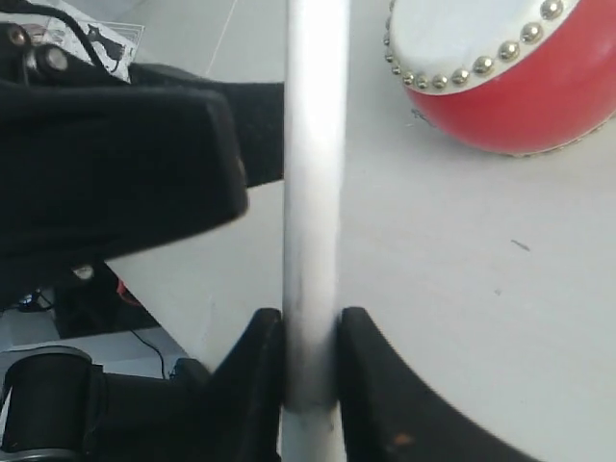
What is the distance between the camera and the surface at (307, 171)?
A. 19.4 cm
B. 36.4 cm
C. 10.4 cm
C. 10.4 cm
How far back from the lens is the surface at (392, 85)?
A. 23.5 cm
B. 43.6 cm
B. 43.6 cm
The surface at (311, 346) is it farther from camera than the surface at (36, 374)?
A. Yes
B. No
B. No
